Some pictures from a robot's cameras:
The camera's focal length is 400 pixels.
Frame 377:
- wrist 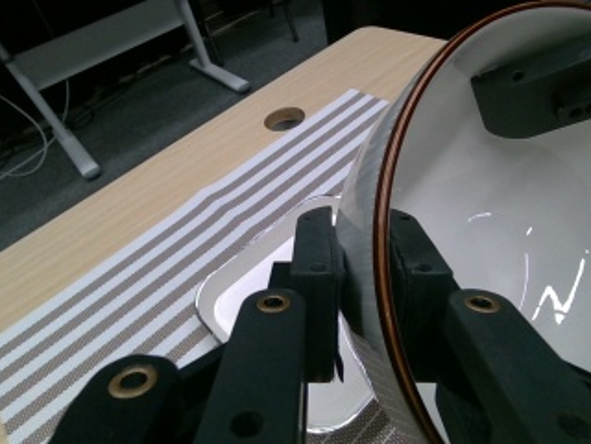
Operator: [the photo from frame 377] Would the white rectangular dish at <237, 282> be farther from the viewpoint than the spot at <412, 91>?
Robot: Yes.
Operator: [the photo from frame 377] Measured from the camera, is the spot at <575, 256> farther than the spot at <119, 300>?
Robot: No.
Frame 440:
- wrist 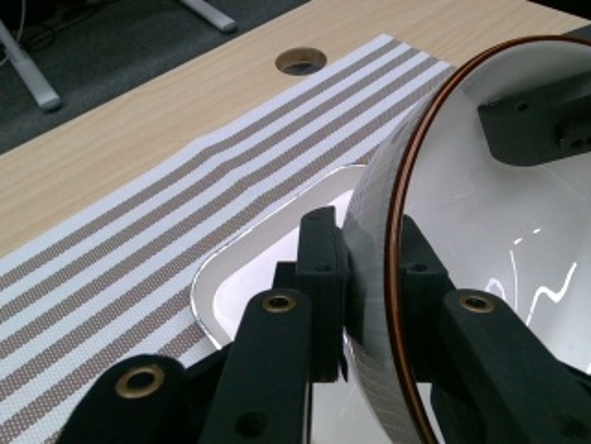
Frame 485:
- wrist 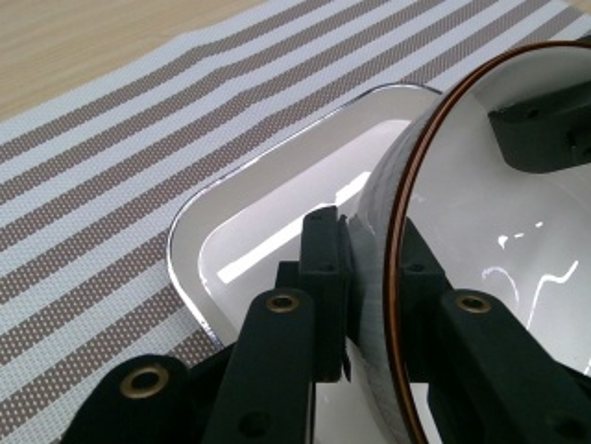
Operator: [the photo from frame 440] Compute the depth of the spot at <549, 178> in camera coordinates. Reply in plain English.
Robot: From where the picture was taken, the spot at <549, 178> is about 128 millimetres away.
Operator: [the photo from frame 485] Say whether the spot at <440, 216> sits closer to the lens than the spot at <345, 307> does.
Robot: No.
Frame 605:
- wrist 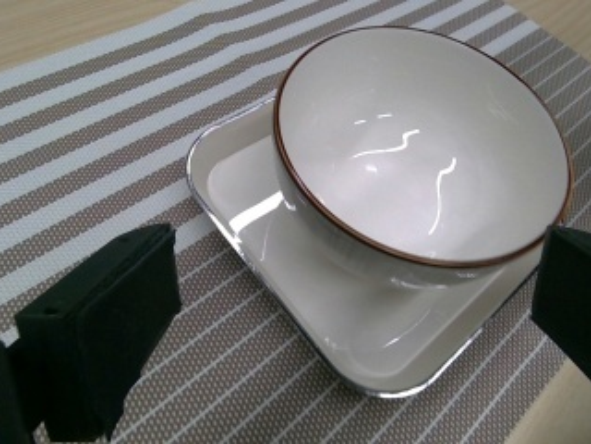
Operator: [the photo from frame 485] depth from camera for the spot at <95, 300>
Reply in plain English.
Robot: The distance from the camera to the spot at <95, 300> comes out to 163 millimetres.
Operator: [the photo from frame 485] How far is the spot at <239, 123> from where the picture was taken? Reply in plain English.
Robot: The camera sees the spot at <239, 123> at a depth of 209 millimetres.
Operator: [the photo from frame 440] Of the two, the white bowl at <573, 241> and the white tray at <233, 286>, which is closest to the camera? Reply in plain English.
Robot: Of the white bowl at <573, 241> and the white tray at <233, 286>, the one in front from the camera's view is the white bowl.
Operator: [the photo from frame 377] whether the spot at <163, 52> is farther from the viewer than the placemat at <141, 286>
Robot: Yes.
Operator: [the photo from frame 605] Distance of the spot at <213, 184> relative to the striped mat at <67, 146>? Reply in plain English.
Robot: The distance separating the striped mat at <67, 146> and the spot at <213, 184> is roughly 77 millimetres.
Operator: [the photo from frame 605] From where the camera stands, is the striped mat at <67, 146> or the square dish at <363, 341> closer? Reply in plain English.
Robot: The striped mat at <67, 146> and the square dish at <363, 341> differ in depth, and the closer of them is the square dish.
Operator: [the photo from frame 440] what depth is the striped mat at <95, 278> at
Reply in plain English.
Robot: The striped mat at <95, 278> sits 255 millimetres from the camera.
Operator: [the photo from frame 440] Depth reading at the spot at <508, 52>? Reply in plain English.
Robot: The scene depth at the spot at <508, 52> is 86 millimetres.
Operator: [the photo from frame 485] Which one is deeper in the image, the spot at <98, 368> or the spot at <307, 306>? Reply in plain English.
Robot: In terms of distance to the camera, between the spot at <307, 306> and the spot at <98, 368> the larger belongs to the spot at <98, 368>.
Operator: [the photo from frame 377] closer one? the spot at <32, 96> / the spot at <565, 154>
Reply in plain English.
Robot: Depth-wise, of the spot at <32, 96> and the spot at <565, 154>, the nearer is the spot at <565, 154>.
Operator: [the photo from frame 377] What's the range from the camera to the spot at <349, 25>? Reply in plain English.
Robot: The spot at <349, 25> is at a depth of 1522 millimetres.
